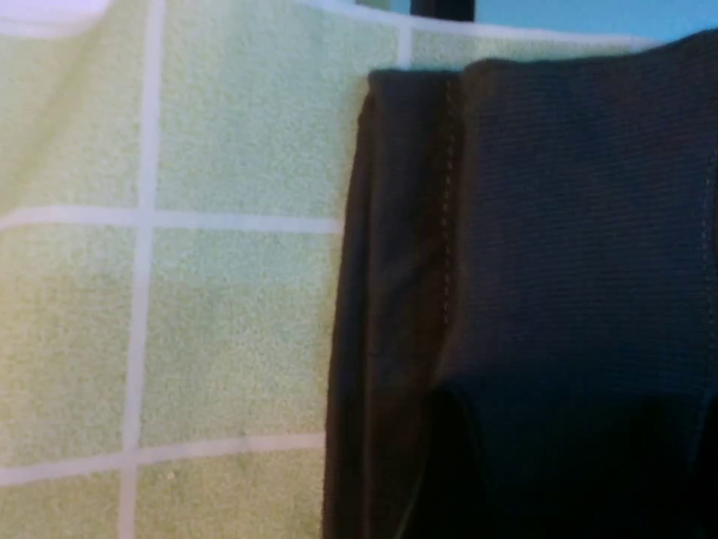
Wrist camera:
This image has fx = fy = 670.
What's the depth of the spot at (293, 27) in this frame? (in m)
0.114 meters
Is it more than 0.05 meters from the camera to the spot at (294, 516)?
Yep
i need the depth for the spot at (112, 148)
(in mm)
102 millimeters
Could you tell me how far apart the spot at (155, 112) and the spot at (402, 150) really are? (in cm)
4.2 centimeters
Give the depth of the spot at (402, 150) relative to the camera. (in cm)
11.9 centimeters
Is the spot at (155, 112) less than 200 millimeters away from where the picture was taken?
Yep
